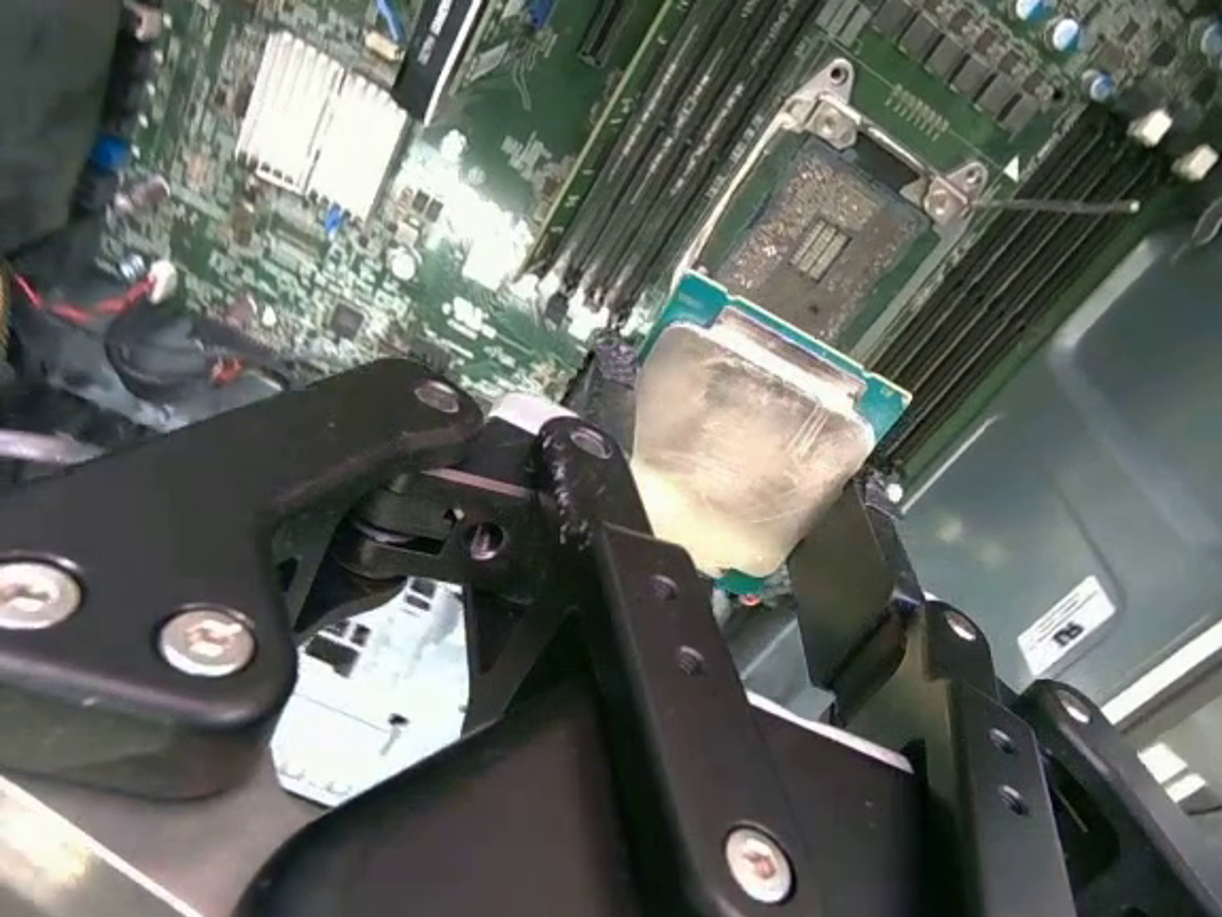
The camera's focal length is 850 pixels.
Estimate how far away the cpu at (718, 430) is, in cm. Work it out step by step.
Real size ≈ 4.1 cm
Opposite edges: (634, 382), (834, 498)
Size in the image = √((834 − 634)² + (498 − 382)²) = 231 px
Depth = focal length × real size / size in the image = 850 × 4.1 / 231 = 15.1 cm
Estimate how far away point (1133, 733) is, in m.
0.21
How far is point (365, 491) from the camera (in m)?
0.09
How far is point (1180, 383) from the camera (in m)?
0.25
